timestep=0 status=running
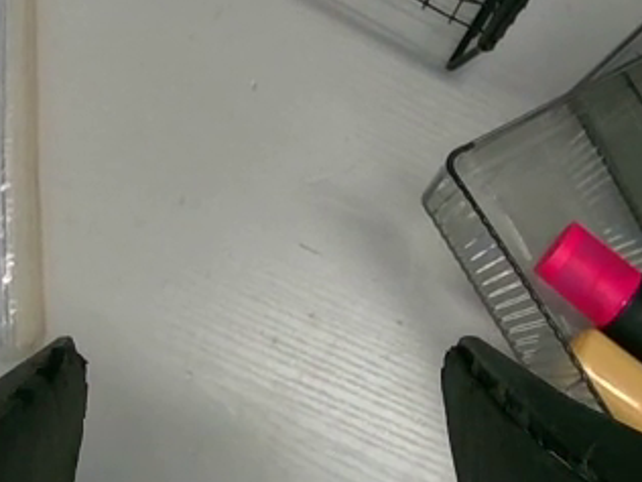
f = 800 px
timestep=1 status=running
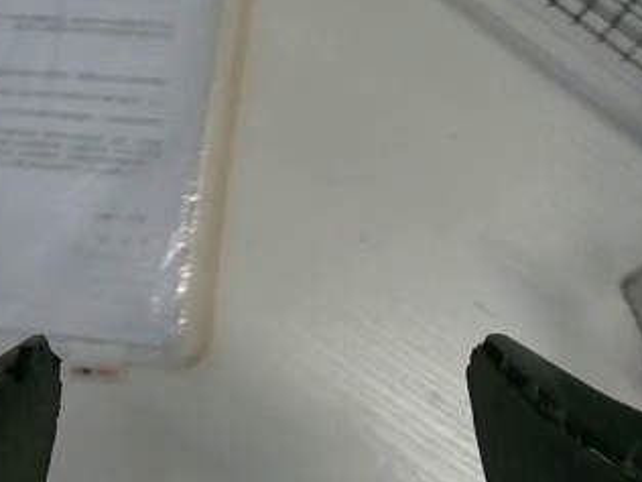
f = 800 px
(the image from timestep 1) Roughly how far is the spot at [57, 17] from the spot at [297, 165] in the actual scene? The actual distance between the spot at [57, 17] and the spot at [297, 165] is close to 13.9cm.
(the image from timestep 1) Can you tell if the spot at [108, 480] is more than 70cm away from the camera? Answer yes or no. No
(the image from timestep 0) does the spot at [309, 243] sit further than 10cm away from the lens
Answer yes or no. Yes
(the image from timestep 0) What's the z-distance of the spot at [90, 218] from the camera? The spot at [90, 218] has a depth from the camera of 35.2cm.
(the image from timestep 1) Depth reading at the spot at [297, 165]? In camera coordinates, the spot at [297, 165] has a depth of 36.7cm.
